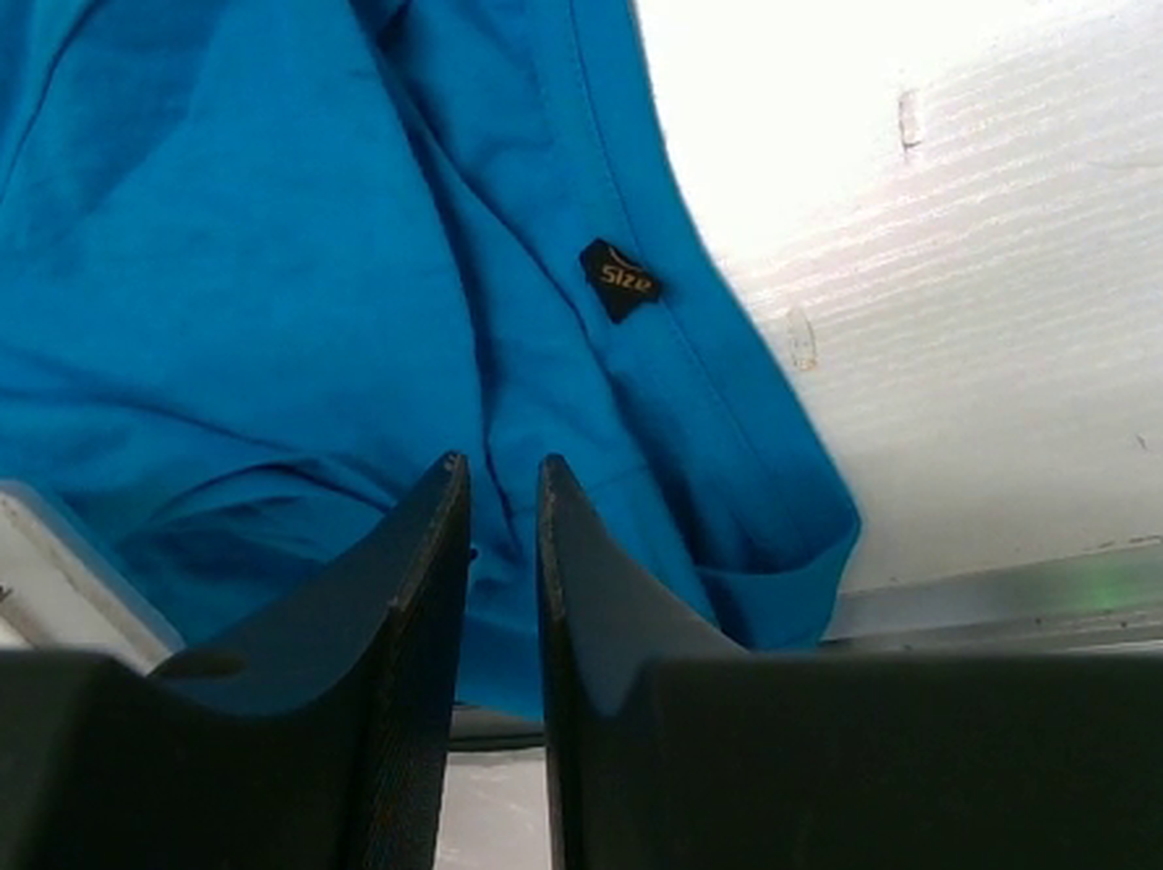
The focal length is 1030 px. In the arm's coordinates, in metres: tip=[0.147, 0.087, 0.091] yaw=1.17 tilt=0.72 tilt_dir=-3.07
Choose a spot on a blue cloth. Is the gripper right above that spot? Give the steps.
Blue cloth: pixel (186, 218)
Spot straight below the gripper: (655, 356)
Error right in the picture: about -0.120 m
Error up in the picture: about 0.024 m
Picture right, in the arm's axes = (cos(yaw), sin(yaw)) = (cos(1.17), sin(1.17)) = (0.390, 0.921)
Picture up, in the arm's axes = (-sin(yaw), cos(yaw)) = (-0.921, 0.390)
Move = error right * picture right + error up * picture up = -0.120 * (0.390, 0.921) + 0.024 * (-0.921, 0.390) = (-0.069, -0.101) m
Target = tip + move = (0.147, 0.087) + (-0.069, -0.101) = (0.078, -0.014) m
Distance to move = sqrt((-0.069)^2 + (-0.101)^2) = 0.122 m
Lined up (within 0.02 m)? 0.122 >= 0.02, so no
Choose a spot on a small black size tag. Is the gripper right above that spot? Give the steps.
Small black size tag: pixel (623, 283)
Spot straight below the gripper: (655, 356)
Error right in the picture: about -0.007 m
Error up in the picture: about 0.016 m
Picture right, in the arm's axes = (cos(yaw), sin(yaw)) = (cos(1.17), sin(1.17)) = (0.390, 0.921)
Picture up, in the arm's axes = (-sin(yaw), cos(yaw)) = (-0.921, 0.390)
Move = error right * picture right + error up * picture up = -0.007 * (0.390, 0.921) + 0.016 * (-0.921, 0.390) = (-0.017, 0.000) m
Target = tip + move = (0.147, 0.087) + (-0.017, 0.000) = (0.130, 0.087) m
Distance to move = sqrt((-0.017)^2 + 0.000^2) = 0.017 m
Lined up (within 0.02 m)? 0.017 < 0.02, so yes
